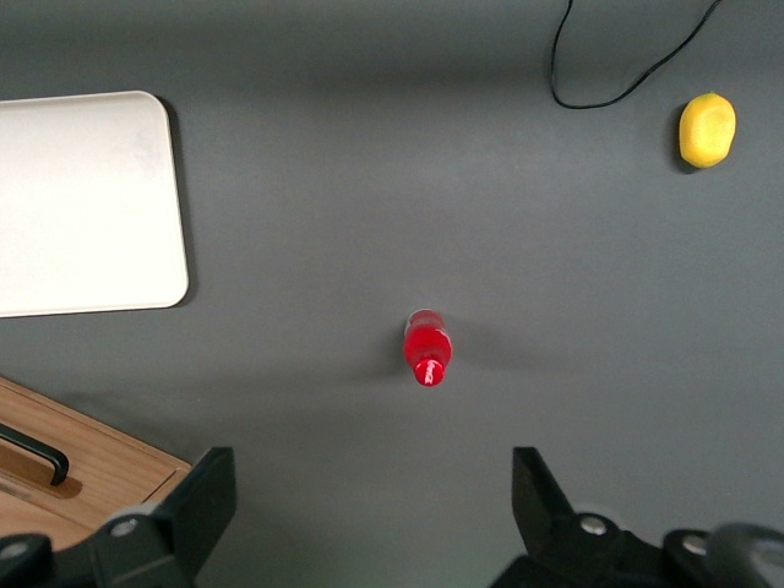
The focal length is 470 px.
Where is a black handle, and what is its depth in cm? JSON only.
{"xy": [37, 450], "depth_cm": 50.4}
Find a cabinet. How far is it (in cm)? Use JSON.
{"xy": [86, 484], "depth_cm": 53.0}
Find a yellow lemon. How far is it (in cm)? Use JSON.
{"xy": [708, 129], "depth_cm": 52.9}
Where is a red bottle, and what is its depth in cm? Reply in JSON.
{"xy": [428, 348], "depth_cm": 46.1}
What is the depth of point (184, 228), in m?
0.601
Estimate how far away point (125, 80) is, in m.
0.576
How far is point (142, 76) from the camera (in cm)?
57.5
